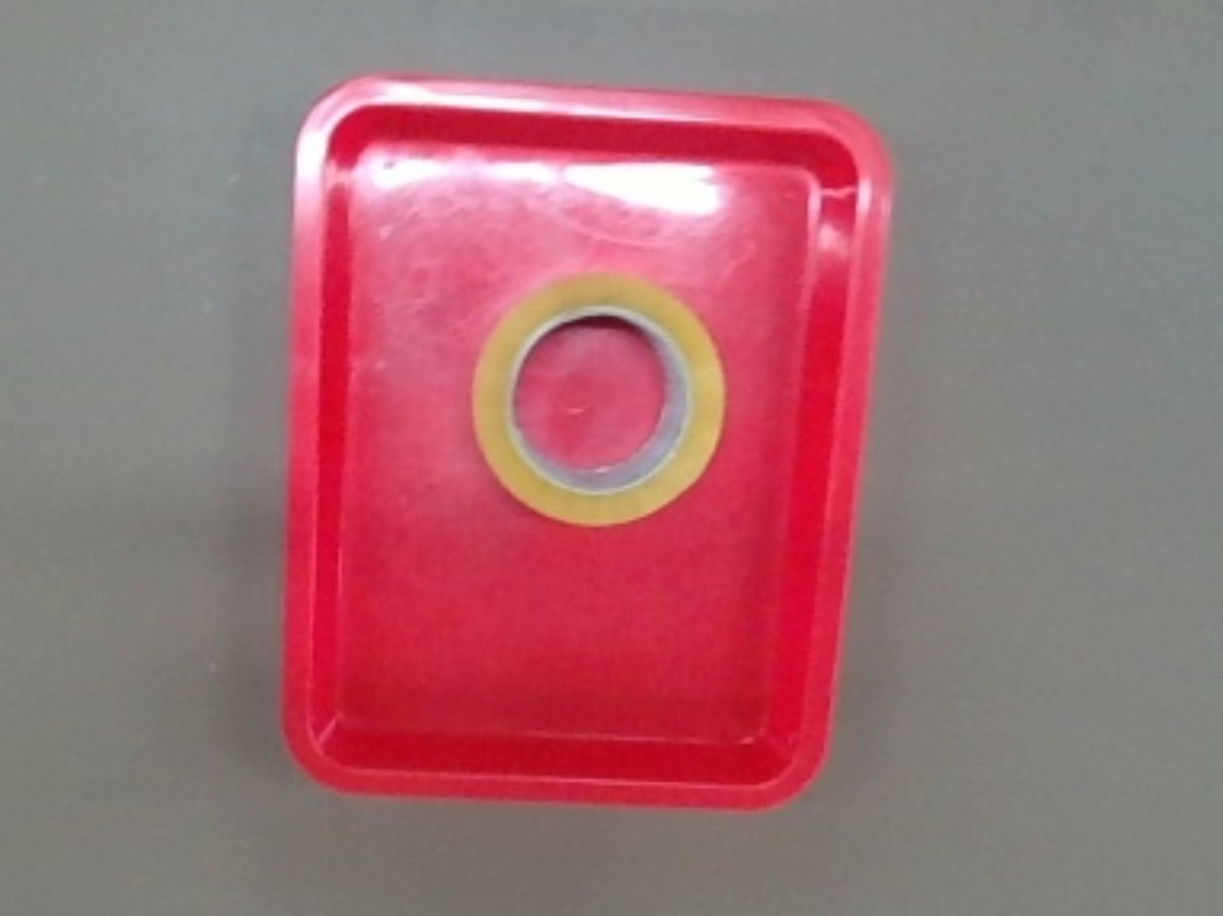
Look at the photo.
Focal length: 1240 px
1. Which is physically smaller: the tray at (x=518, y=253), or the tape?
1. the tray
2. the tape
2
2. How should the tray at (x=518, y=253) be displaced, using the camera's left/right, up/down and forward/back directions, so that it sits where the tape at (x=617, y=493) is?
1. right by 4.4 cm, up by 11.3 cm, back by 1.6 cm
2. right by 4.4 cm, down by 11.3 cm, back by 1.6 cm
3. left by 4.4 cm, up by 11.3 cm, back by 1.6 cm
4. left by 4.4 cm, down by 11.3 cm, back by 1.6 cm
2
